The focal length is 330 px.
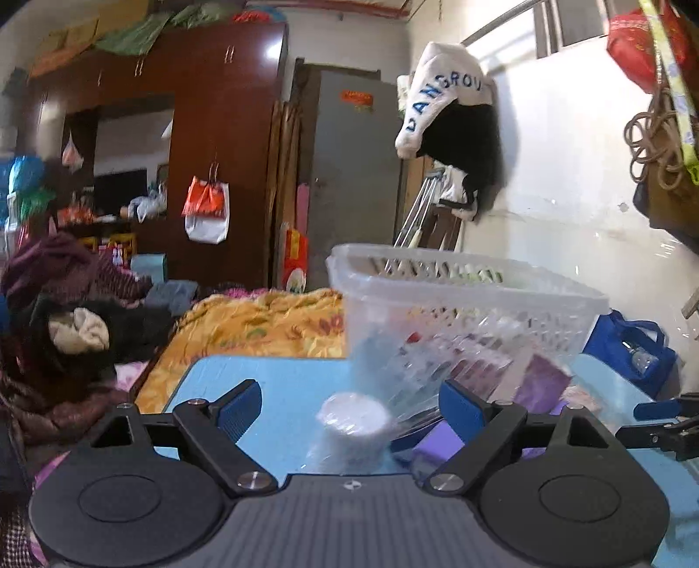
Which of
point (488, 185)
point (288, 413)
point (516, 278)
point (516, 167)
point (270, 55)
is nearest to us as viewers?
point (288, 413)

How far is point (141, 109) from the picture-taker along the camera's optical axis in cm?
201.4

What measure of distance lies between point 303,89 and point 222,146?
971 mm

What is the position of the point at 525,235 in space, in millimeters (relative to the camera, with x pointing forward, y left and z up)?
(1108, -675, 290)

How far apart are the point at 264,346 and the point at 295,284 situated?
1731 millimetres

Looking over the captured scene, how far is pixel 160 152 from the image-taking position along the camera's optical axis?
229.9 cm

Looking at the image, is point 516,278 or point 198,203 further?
point 198,203

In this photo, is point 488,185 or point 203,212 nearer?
point 488,185

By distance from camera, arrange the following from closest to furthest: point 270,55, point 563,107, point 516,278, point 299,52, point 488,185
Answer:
point 516,278
point 563,107
point 488,185
point 270,55
point 299,52

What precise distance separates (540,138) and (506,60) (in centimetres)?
50.9

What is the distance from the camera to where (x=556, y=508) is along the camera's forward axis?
43 millimetres

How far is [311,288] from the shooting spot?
2787mm

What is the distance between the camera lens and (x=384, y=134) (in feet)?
8.122

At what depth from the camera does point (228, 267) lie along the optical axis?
7.643 ft

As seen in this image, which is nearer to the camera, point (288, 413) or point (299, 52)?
point (288, 413)

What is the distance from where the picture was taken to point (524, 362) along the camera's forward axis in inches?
8.21

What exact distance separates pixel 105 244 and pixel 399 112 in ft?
8.761

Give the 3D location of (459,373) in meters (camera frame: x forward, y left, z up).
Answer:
(0.253, -0.089, -0.051)

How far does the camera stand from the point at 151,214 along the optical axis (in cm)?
212.3

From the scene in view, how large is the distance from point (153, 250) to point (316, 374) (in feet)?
7.917

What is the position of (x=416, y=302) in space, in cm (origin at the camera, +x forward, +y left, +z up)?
(23.5, -4.8, 0.6)

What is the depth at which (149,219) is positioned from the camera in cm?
209.6

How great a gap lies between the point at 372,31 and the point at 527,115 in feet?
7.480
